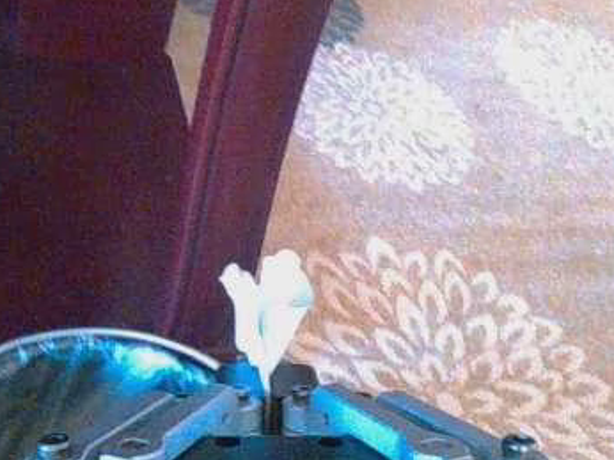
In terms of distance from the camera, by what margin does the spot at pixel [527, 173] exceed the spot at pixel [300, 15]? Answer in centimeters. Around 64.7 centimetres
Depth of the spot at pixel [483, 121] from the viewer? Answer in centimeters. Around 114.8 centimetres
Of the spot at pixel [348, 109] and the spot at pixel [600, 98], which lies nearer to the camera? The spot at pixel [348, 109]
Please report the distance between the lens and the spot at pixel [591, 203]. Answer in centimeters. Around 109.3 centimetres
